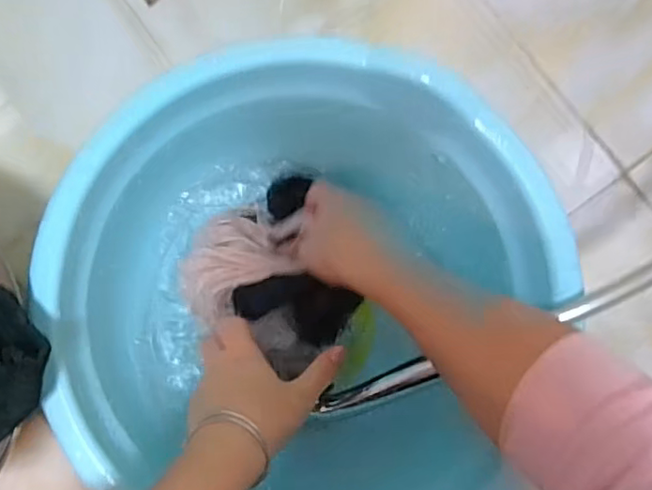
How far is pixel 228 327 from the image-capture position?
472mm

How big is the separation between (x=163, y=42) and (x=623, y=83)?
1.528 ft

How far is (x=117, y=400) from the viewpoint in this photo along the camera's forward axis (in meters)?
0.443

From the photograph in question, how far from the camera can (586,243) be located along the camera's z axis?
24.34 inches

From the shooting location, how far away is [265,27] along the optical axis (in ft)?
1.986

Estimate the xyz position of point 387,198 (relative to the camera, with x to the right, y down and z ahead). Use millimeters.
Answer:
(54, -43, 570)

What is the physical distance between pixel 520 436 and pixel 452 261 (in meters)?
0.241

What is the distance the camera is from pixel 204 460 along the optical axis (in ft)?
1.197

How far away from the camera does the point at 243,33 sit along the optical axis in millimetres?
602

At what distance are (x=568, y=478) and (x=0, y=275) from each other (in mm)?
354

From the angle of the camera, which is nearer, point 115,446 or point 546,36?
point 115,446

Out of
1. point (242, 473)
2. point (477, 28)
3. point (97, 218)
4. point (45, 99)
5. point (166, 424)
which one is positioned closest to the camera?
point (242, 473)

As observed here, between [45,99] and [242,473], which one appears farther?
[45,99]

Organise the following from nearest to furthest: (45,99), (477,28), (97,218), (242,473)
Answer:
(242,473) < (97,218) < (45,99) < (477,28)

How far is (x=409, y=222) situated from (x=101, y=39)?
354 millimetres

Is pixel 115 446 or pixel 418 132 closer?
pixel 115 446

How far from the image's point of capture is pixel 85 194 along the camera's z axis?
1.354 ft

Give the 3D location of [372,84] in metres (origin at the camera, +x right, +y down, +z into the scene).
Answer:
(0.032, -0.119, 0.457)

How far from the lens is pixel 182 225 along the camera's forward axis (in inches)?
21.48

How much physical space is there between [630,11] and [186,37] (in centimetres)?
45.4

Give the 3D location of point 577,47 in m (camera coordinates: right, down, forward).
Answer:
(0.248, -0.198, 0.652)

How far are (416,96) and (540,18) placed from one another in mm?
272

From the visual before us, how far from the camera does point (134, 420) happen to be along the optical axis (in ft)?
1.471
